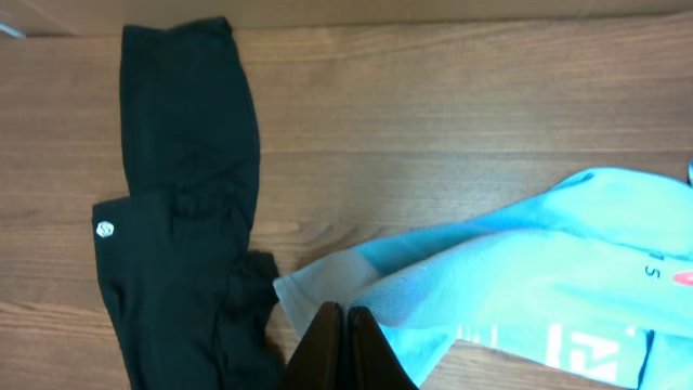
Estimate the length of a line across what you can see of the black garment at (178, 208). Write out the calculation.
True size ≈ 21.0 cm
Endpoints: (93, 216), (255, 202)
Apparent size = √((255 − 93)² + (216 − 202)²) = 163 px
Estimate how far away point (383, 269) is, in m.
0.398
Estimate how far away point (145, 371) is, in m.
0.399
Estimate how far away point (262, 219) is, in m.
0.429
